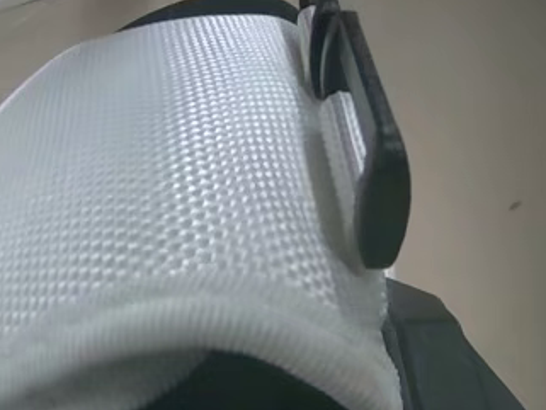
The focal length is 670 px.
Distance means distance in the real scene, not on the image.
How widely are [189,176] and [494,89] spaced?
0.132 metres

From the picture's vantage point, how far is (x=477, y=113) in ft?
0.577

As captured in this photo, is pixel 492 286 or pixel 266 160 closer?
pixel 266 160

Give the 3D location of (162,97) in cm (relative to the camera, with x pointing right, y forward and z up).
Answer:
(-1.4, 9.1, 1.4)

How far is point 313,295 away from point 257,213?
10 millimetres

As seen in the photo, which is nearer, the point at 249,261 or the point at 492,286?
the point at 249,261

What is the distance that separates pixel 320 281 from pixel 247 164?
17 mm

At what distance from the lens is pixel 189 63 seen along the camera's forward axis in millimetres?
100

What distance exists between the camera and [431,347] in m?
0.069

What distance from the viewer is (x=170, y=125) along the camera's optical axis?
8.2 centimetres

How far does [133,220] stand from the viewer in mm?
66

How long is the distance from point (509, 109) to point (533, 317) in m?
0.064

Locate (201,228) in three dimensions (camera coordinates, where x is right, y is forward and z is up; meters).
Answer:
(-0.007, 0.063, -0.002)

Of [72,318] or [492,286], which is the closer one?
[72,318]

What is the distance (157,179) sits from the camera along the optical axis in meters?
0.071

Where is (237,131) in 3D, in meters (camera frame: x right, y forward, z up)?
(-0.004, 0.078, 0.008)

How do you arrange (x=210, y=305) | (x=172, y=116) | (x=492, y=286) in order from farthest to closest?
1. (x=492, y=286)
2. (x=172, y=116)
3. (x=210, y=305)

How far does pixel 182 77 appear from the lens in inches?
3.78

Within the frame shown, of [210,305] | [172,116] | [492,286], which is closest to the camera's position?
[210,305]

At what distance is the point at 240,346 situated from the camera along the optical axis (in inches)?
2.20

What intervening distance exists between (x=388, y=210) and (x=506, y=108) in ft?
0.403

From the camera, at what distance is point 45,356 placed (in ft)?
0.187
